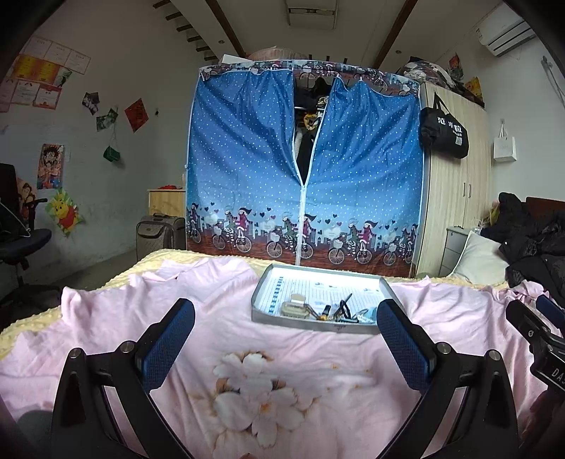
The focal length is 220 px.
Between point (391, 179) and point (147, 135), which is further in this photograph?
point (147, 135)

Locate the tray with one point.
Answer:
(263, 311)

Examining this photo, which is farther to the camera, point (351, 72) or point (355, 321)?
point (351, 72)

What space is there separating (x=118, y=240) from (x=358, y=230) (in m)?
2.338

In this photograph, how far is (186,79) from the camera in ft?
7.926

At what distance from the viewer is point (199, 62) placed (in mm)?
2582

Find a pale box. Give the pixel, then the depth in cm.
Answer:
(295,307), 44.4 cm

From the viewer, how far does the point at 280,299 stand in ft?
1.687

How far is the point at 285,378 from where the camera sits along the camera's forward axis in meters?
0.252

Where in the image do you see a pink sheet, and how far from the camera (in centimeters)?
[283,371], 28.2 centimeters

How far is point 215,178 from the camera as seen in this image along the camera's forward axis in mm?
1256

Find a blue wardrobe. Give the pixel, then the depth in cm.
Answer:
[304,170], 121.5 cm

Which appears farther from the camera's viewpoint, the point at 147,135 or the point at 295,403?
the point at 147,135

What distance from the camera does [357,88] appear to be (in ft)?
3.509

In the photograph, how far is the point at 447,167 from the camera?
1120 mm

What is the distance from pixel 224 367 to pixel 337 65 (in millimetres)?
1580

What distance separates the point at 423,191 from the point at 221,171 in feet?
4.299

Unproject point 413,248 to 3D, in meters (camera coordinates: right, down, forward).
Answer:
(0.864, 0.070, 1.259)

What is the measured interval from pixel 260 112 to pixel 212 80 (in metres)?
0.481

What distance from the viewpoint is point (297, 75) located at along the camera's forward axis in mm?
1107

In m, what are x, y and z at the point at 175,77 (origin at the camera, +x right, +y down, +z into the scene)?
(-1.565, -2.314, 2.192)
